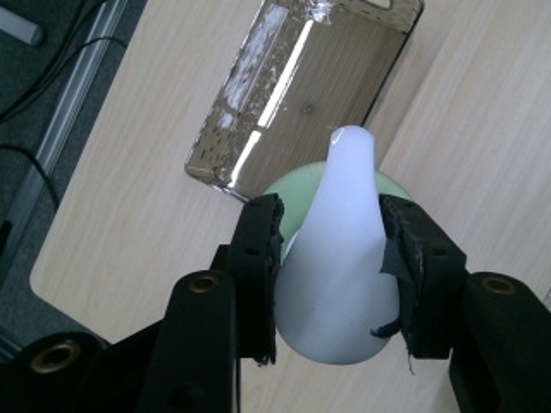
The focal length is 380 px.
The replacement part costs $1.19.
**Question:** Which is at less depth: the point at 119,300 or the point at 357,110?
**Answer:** The point at 357,110

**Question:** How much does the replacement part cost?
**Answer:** $1.19

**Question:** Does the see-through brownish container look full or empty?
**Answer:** The container looks empty.

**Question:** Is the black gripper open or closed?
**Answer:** The gripper is closed around a smooth white object.

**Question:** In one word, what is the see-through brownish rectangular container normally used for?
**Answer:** Storage

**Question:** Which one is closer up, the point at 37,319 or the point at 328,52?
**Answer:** The point at 328,52

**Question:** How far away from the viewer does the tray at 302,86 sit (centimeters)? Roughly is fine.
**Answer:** 46 cm

